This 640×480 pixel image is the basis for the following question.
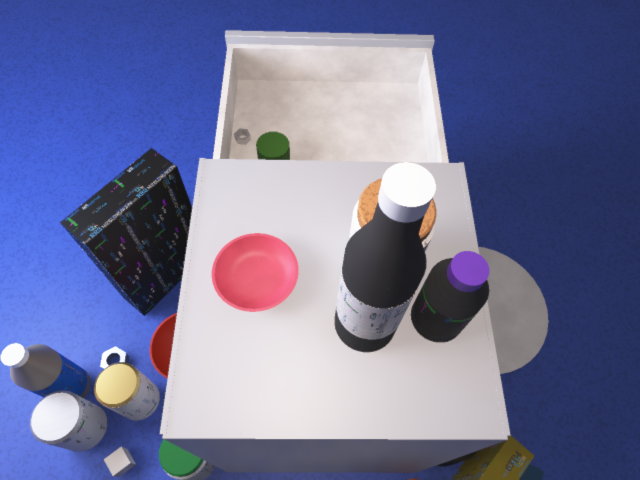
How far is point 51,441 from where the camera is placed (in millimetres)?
703

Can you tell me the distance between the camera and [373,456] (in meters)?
0.56

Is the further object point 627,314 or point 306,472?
point 627,314

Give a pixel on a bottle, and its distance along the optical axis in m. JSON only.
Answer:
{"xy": [451, 296], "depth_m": 0.402}

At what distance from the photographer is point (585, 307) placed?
940 mm

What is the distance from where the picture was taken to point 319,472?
79.0 cm

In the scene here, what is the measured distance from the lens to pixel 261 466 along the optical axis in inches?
27.09

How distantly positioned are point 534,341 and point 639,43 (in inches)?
36.18

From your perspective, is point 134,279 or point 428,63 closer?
point 428,63

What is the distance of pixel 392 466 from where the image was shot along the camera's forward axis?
688mm

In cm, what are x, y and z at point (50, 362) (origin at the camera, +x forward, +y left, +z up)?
(72.3, 39.0, -17.7)

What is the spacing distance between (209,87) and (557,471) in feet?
3.44

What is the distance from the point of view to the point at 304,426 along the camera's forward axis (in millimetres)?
436

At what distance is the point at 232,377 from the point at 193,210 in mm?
186

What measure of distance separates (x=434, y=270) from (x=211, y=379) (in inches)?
8.73

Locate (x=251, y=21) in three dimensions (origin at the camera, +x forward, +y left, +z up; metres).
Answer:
(1.299, 0.178, 0.568)

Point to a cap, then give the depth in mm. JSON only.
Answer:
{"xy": [273, 146], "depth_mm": 646}

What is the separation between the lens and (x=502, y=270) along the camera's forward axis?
96.0 centimetres

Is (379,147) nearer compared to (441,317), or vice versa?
(441,317)
